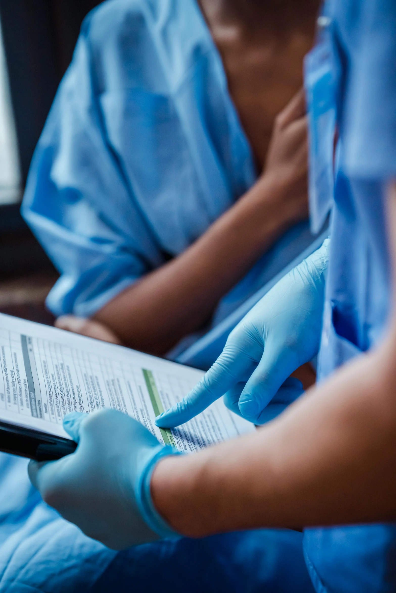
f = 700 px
farther object (the glove cuff seen at (146,495) | the folded gown sleeve seen at (86,197)): the folded gown sleeve
